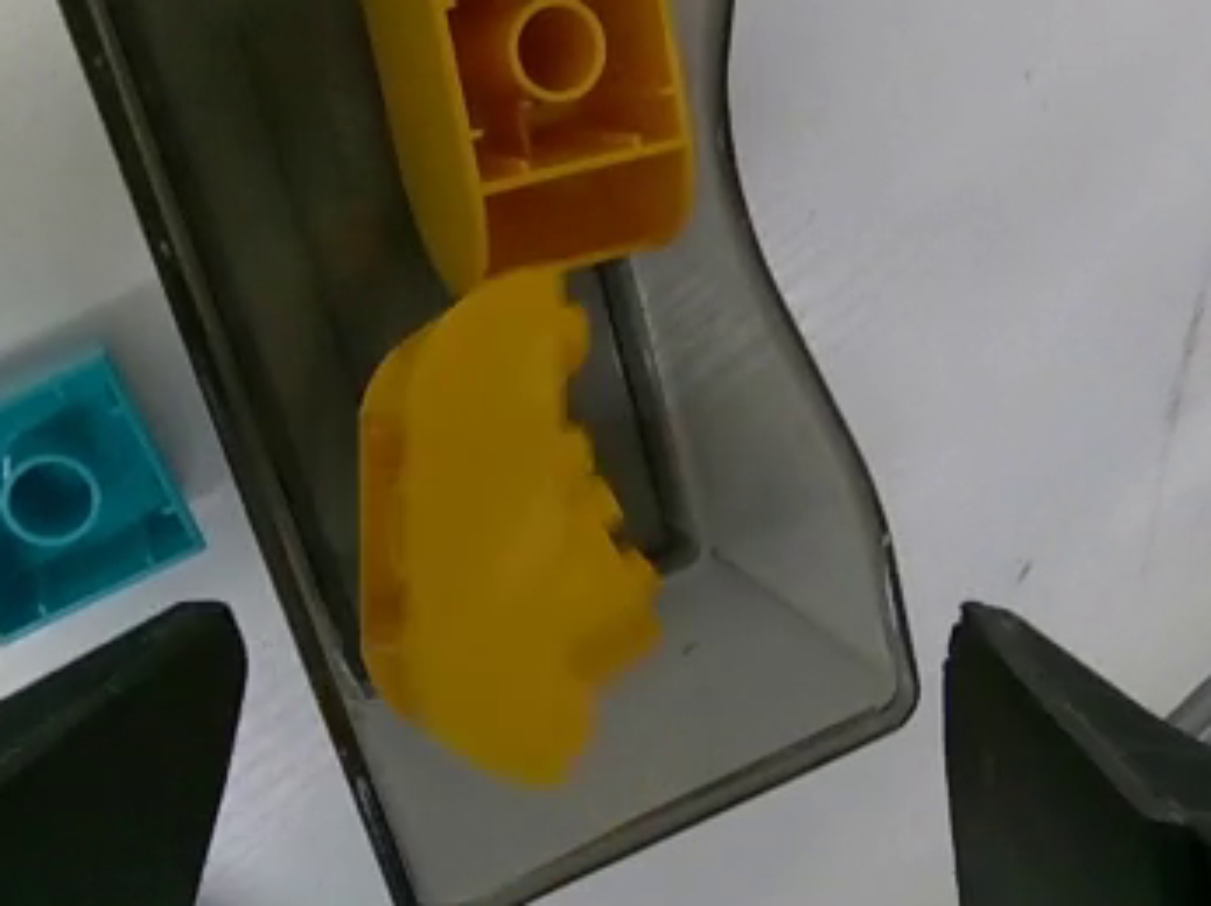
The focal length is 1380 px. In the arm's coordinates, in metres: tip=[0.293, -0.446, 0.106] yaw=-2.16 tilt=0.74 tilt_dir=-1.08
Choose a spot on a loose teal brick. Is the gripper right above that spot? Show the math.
Loose teal brick: pixel (43, 487)
Spot straight below the gripper: (484, 578)
Offset right in the picture ~ -0.050 m
Offset up in the picture ~ 0.005 m
Picture right, in the arm's axes = (cos(yaw), sin(yaw)) = (cos(-2.16), sin(-2.16)) = (-0.556, -0.831)
Picture up, in the arm's axes = (-sin(yaw), cos(yaw)) = (0.831, -0.556)
Move = offset right * picture right + offset up * picture up = -0.050 * (-0.556, -0.831) + 0.005 * (0.831, -0.556) = (0.032, 0.039) m
Target = tip + move = (0.293, -0.446) + (0.032, 0.039) = (0.325, -0.407) m
Distance to move = sqrt(0.032**2 + 0.039**2) = 0.050 m
Lined up (within 0.02 m)? 0.050 >= 0.02, so no
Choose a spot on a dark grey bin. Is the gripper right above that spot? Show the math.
Dark grey bin: pixel (684, 753)
Spot straight below the gripper: (484, 578)
Offset right in the picture ~ 0.032 m
Offset up in the picture ~ -0.034 m
Picture right, in the arm's axes = (cos(yaw), sin(yaw)) = (cos(-2.16), sin(-2.16)) = (-0.556, -0.831)
Picture up, in the arm's axes = (-sin(yaw), cos(yaw)) = (0.831, -0.556)
Move = offset right * picture right + offset up * picture up = 0.032 * (-0.556, -0.831) + (-0.034) * (0.831, -0.556) = (-0.046, -0.008) m
Target = tip + move = (0.293, -0.446) + (-0.046, -0.008) = (0.247, -0.454) m
Distance to move = sqrt((-0.046)**2 + (-0.008)**2) = 0.047 m
Lined up (within 0.02 m)? 0.047 >= 0.02, so no
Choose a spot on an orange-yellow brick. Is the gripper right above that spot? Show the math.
Orange-yellow brick: pixel (523, 40)
Spot straight below the gripper: (484, 578)
Offset right in the picture ~ 0.012 m
Offset up in the picture ~ 0.065 m
Picture right, in the arm's axes = (cos(yaw), sin(yaw)) = (cos(-2.16), sin(-2.16)) = (-0.556, -0.831)
Picture up, in the arm's axes = (-sin(yaw), cos(yaw)) = (0.831, -0.556)
Move = offset right * picture right + offset up * picture up = 0.012 * (-0.556, -0.831) + 0.065 * (0.831, -0.556) = (0.047, -0.046) m
Target = tip + move = (0.293, -0.446) + (0.047, -0.046) = (0.340, -0.492) m
Distance to move = sqrt(0.047**2 + (-0.046)**2) = 0.066 m
Lined up (within 0.02 m)? 0.066 >= 0.02, so no
